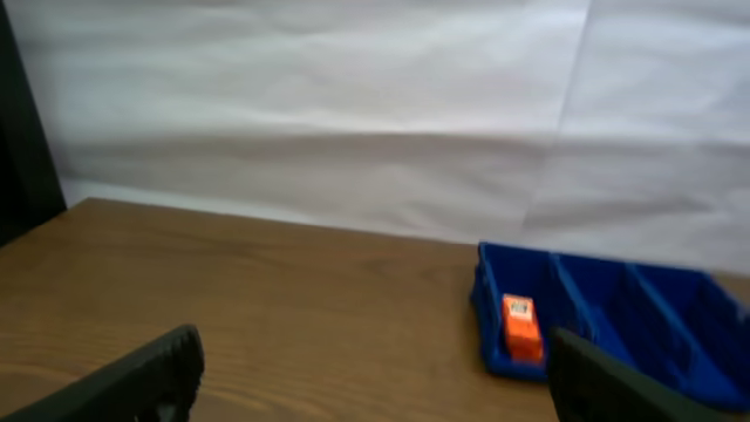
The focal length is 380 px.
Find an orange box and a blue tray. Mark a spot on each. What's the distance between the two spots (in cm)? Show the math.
Orange box: pixel (524, 344), depth ~ 41.7 cm
Blue tray: pixel (654, 312), depth ~ 43.2 cm
Difference in the image plane ~ 16.0 cm
Depth difference = 43.2 - 41.7 = 1.5 cm
Total distance = sqrt(difference in the image plane**2 + depth difference**2) = sqrt(16.0**2 + 1.5**2) = 16.1 cm
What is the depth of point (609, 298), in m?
0.515
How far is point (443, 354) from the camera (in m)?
0.446
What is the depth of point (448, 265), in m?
0.611
